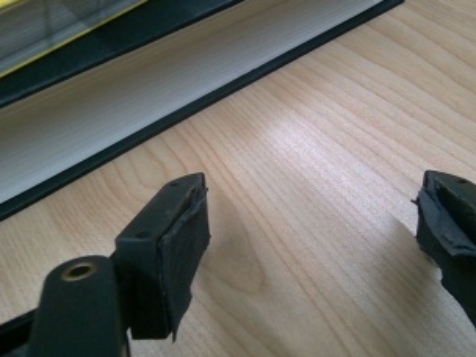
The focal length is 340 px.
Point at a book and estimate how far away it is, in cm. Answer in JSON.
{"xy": [32, 143], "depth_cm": 10.8}
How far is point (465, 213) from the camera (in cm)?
7.2
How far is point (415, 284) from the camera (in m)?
0.101
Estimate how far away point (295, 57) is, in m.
0.149
